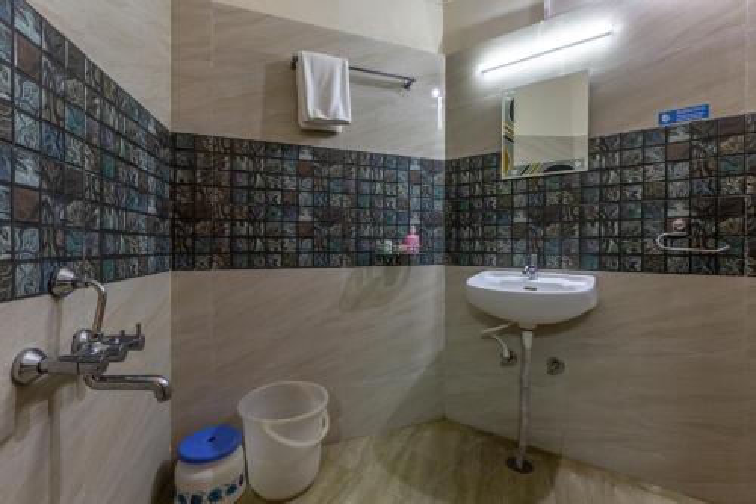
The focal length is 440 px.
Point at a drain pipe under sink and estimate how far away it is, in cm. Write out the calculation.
Position in the image: (523, 407)
Edges: (520, 471), (528, 332)
Size in pixels = √((528 − 520)² + (471 − 332)²) = 139 px
Physical size ≈ 51.5 cm
Distance = focal length × physical size ÷ size in pixels = 440 × 51.5 ÷ 139 = 163.0 cm
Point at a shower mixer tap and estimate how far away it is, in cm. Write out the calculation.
Position in the image: (89, 350)
Edges: (26, 348), (170, 388)
Size in pixels = √((170 − 26)² + (388 − 348)²) = 149 px
Physical size ≈ 29.3 cm
Distance = focal length × physical size ÷ size in pixels = 440 × 29.3 ÷ 149 = 86.5 cm
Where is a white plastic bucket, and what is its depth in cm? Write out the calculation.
Position in the image: (283, 436)
Edges: (274, 500), (292, 382)
Size in pixels = √((292 − 274)² + (500 − 382)²) = 119 px
Physical size ≈ 39.3 cm
Distance = focal length × physical size ÷ size in pixels = 440 × 39.3 ÷ 119 = 145.3 cm
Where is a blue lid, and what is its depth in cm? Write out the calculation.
Position in the image: (209, 444)
Edges: (179, 454), (241, 435)
Size in pixels = √((241 − 179)² + (454 − 435)²) = 65 px
Physical size ≈ 21.0 cm
Distance = focal length × physical size ÷ size in pixels = 440 × 21.0 ÷ 65 = 142.2 cm
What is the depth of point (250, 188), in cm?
162.4
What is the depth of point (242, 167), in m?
1.61
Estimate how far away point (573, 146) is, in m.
1.64
